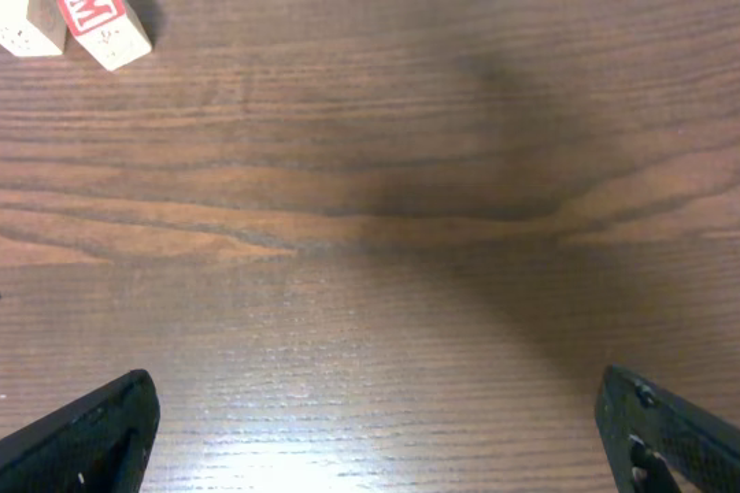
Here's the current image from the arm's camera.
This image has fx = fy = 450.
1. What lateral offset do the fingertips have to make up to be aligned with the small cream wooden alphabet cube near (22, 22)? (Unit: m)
Left 0.189 metres.
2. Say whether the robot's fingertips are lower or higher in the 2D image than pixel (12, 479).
Higher.
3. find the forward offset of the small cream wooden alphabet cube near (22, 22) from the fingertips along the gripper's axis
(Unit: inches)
7.7 inches.
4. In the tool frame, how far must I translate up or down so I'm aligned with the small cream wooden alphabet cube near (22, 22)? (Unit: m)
Up 0.082 metres.
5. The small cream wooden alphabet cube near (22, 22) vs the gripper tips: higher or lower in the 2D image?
Higher.
